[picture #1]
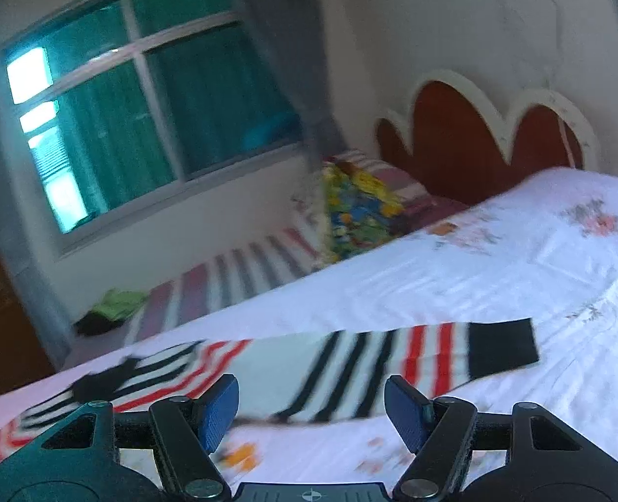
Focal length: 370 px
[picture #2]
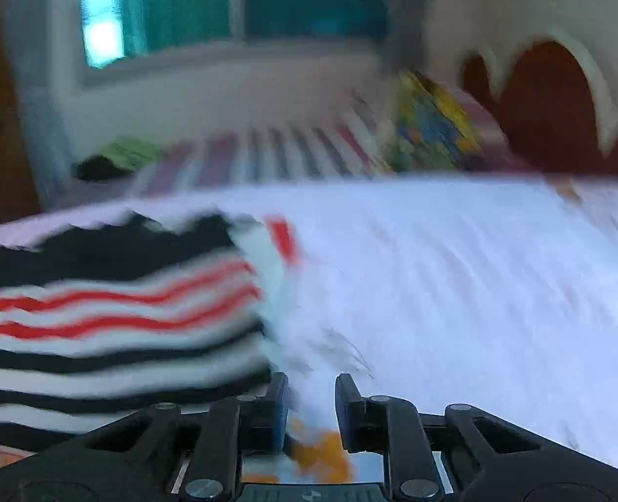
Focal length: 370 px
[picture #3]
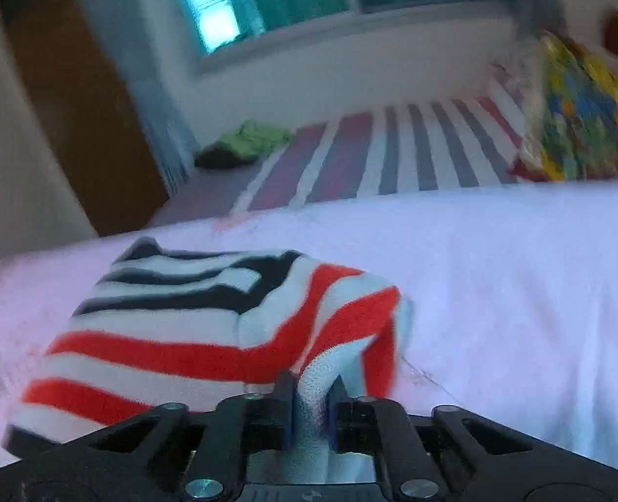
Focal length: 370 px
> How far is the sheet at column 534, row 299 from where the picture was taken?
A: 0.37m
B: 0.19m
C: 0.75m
B: 0.19m
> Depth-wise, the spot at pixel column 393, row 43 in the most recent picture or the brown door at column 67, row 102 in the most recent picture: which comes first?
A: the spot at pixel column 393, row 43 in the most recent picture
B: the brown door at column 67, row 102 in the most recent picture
A: the spot at pixel column 393, row 43 in the most recent picture
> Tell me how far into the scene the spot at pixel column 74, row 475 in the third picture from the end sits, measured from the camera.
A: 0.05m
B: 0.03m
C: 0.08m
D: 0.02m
A: 0.05m
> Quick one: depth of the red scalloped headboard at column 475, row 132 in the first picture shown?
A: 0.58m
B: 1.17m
B: 1.17m
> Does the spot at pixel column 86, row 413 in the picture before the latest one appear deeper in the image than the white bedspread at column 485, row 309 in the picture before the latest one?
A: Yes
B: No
B: No
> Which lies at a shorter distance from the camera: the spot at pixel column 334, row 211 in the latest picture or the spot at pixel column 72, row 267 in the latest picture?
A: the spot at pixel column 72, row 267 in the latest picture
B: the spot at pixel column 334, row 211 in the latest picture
B: the spot at pixel column 334, row 211 in the latest picture
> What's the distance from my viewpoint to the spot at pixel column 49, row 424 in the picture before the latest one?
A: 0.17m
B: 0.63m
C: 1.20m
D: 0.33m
A: 0.17m
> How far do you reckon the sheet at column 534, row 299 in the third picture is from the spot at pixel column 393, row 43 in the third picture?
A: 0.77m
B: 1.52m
B: 1.52m
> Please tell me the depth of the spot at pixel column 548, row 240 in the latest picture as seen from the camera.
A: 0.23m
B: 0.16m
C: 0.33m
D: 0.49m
A: 0.23m
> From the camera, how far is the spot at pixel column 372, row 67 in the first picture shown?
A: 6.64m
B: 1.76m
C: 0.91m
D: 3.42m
B: 1.76m
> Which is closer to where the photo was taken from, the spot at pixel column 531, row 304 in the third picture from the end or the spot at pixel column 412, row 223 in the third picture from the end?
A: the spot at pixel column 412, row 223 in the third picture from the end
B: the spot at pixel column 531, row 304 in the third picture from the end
B: the spot at pixel column 531, row 304 in the third picture from the end
